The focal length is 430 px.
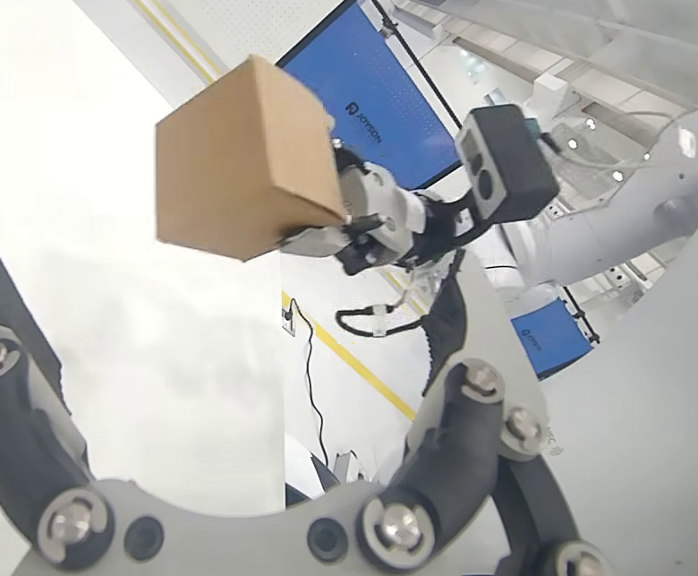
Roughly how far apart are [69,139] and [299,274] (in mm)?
1997

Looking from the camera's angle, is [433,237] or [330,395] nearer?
[433,237]

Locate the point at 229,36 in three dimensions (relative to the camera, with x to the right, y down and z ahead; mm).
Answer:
(-770, -1703, 2632)

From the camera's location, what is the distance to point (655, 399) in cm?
43.7

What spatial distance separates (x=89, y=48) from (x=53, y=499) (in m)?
0.664

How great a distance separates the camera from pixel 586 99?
19.902 ft

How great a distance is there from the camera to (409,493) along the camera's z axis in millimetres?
71

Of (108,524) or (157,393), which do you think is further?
(157,393)

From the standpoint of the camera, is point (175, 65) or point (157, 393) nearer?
point (157, 393)

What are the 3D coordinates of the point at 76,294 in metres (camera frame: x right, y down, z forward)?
(-0.226, 0.009, 0.322)

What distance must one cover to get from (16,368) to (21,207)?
0.332 meters

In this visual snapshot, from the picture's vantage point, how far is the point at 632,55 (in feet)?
18.286

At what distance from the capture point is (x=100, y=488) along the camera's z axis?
0.058m

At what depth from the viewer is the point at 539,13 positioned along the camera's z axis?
6.238m

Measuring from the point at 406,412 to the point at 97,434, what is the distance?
2421 millimetres

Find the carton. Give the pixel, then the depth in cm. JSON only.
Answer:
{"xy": [249, 170], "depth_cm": 20.1}

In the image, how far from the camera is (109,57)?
546 millimetres

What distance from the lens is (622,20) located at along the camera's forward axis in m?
5.445
